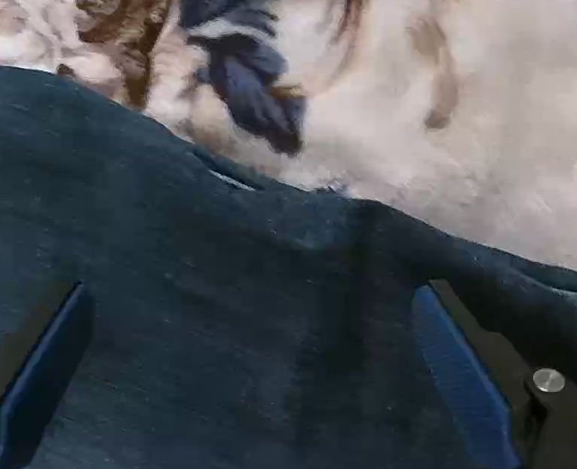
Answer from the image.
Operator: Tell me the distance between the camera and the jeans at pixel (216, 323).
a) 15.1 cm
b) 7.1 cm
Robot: a
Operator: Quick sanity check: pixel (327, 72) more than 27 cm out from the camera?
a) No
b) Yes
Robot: a
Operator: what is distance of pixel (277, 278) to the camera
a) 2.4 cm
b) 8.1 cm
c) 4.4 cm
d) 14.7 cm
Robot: d
